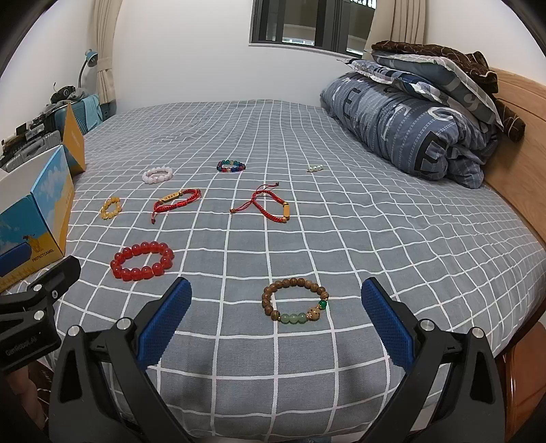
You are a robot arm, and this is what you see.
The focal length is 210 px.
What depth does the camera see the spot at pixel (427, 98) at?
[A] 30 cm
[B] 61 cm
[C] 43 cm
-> [C] 43 cm
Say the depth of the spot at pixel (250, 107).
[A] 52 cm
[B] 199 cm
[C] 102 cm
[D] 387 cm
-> [C] 102 cm
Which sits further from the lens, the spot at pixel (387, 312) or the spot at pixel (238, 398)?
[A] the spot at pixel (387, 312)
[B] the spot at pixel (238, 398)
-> [B] the spot at pixel (238, 398)
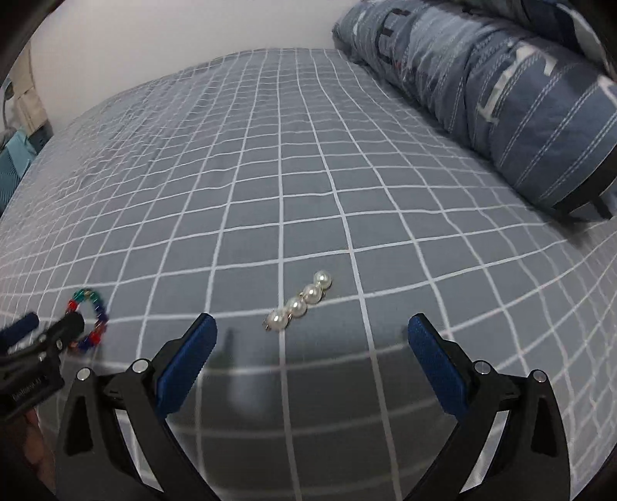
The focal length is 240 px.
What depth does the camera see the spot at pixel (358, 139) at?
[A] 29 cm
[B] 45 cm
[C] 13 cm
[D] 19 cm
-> [A] 29 cm
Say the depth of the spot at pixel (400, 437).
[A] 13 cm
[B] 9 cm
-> [B] 9 cm
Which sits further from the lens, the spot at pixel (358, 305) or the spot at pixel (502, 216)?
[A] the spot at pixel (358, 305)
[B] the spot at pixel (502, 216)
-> [B] the spot at pixel (502, 216)
